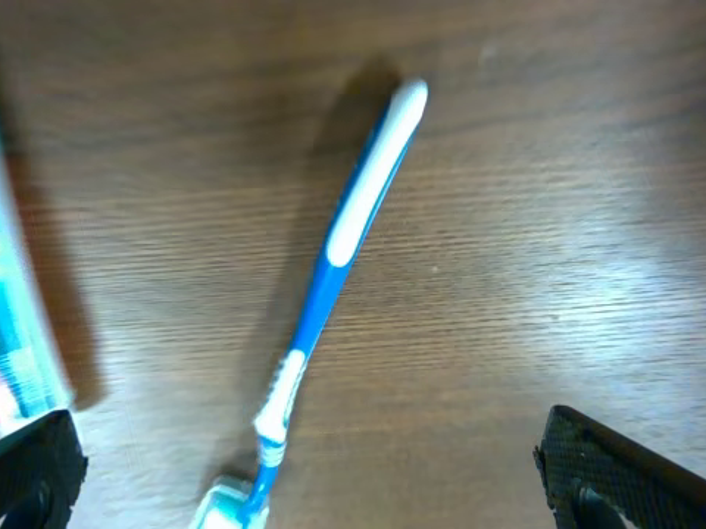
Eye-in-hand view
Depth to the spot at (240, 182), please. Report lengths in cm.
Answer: ~12.8 cm
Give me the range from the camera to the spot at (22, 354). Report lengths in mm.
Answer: ~126 mm
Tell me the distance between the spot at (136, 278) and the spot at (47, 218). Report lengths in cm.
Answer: ~2.9 cm
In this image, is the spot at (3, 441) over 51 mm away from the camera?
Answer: yep
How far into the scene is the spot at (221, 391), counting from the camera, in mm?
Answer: ~160 mm
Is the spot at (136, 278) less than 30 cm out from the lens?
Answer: yep
